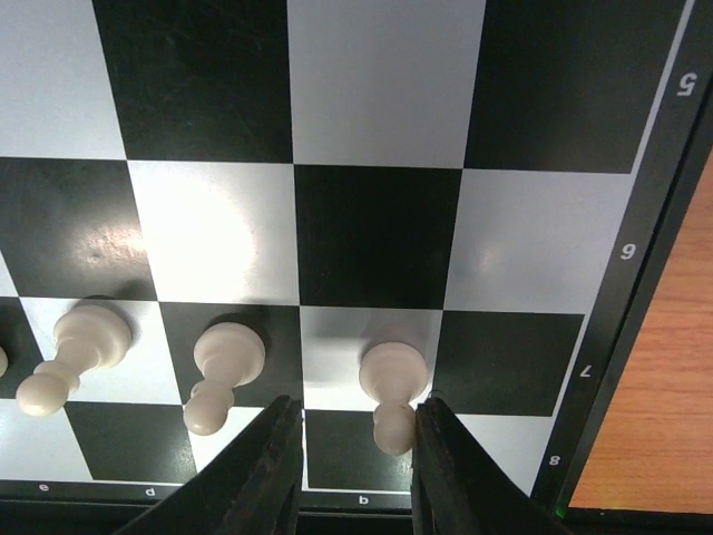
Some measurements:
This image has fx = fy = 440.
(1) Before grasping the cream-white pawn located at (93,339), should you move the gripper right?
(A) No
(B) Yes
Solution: (A) No
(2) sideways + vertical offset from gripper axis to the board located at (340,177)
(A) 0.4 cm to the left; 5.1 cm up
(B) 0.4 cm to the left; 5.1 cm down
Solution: (A) 0.4 cm to the left; 5.1 cm up
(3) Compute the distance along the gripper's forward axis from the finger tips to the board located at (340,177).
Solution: 1.0 cm
